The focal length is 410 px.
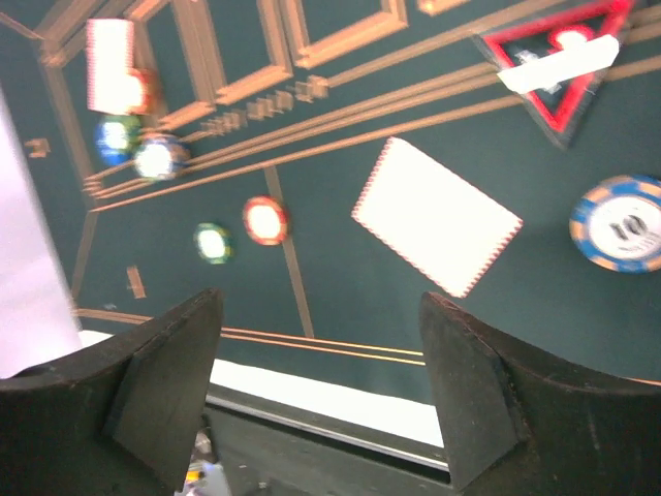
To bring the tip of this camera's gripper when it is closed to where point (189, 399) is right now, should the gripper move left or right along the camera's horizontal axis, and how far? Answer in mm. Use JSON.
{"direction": "left", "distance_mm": 36}

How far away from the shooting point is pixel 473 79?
0.21 metres

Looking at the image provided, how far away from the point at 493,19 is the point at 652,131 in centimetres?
9.0

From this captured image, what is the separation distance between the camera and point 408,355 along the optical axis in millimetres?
290

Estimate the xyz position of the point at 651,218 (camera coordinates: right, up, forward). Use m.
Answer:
(0.134, 0.012, 0.167)

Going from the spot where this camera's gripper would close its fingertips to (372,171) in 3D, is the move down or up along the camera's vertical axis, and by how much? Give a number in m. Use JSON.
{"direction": "up", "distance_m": 0.068}

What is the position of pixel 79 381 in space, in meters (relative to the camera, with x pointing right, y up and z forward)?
(-0.040, -0.022, 0.064)

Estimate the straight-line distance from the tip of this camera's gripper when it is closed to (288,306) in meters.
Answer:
0.21

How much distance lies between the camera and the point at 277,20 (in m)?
0.28

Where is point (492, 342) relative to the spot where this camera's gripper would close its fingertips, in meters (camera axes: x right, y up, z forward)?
(0.041, -0.003, -0.056)

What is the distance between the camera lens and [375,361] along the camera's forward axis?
1.018 feet

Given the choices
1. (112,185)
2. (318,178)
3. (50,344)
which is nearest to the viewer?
(318,178)

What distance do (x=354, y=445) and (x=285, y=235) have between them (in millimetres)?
197

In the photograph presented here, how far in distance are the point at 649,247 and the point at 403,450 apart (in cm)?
23.5

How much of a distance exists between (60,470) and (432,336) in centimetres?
10.1

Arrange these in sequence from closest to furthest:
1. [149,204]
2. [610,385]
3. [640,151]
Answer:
[610,385] → [640,151] → [149,204]

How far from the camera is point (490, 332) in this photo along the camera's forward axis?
0.332 feet

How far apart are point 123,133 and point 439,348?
40.5 centimetres

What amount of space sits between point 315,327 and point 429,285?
0.379ft

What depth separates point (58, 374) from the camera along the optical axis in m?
0.07

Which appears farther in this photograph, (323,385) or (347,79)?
(323,385)

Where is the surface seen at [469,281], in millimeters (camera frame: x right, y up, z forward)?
(86, -21, 246)

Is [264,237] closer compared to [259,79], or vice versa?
[259,79]

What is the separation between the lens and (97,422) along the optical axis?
2.64 inches

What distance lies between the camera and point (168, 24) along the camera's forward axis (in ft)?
1.14

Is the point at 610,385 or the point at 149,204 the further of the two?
the point at 149,204

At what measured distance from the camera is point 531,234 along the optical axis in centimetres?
21.7
